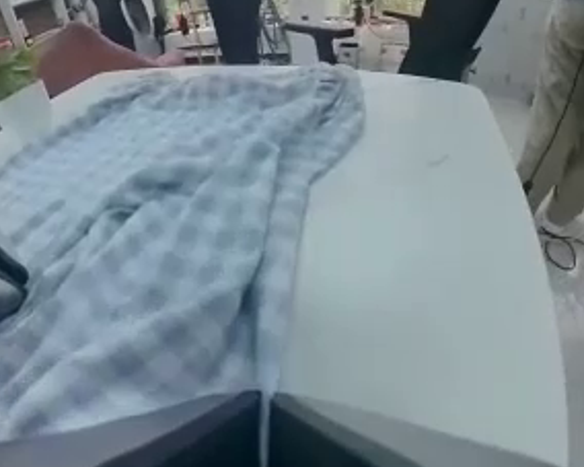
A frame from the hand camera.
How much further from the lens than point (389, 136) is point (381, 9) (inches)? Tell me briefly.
97.2 inches.
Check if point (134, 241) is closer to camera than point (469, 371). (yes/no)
no
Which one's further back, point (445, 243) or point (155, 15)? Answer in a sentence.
The more distant is point (155, 15).
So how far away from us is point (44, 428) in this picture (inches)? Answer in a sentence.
That's 3.9 inches.
